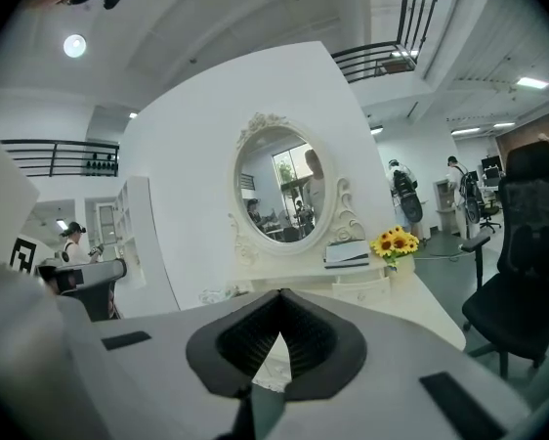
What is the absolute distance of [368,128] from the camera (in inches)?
19.93

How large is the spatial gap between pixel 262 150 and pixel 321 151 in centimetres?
31.1

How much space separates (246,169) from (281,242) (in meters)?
0.423

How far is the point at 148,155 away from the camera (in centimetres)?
133.0

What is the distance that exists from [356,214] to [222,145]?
80.5 cm

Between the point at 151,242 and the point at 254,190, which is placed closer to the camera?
the point at 254,190

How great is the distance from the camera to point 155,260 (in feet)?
4.335

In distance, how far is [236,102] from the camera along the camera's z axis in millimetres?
731

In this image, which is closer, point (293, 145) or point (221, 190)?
point (293, 145)

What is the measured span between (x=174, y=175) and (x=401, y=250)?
4.938ft

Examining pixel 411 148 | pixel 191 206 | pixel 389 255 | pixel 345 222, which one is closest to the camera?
pixel 389 255

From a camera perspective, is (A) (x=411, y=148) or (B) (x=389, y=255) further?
(A) (x=411, y=148)

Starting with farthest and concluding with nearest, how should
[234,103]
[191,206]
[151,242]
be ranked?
[151,242] → [191,206] → [234,103]

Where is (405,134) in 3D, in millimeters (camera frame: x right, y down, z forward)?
(2818, -1846, 2243)

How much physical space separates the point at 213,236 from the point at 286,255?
50.3cm

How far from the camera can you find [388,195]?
511 millimetres

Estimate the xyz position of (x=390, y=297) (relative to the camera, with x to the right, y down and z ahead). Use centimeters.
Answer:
(34.3, 23.5, 34.2)

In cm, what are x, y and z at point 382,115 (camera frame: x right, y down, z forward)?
(200.7, -195.5, 202.4)

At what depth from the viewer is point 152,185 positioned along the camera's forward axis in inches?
51.36

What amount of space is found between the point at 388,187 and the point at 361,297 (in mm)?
446

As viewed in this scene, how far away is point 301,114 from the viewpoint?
599 millimetres

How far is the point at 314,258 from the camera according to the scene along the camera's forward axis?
634mm

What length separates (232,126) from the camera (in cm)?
75.4
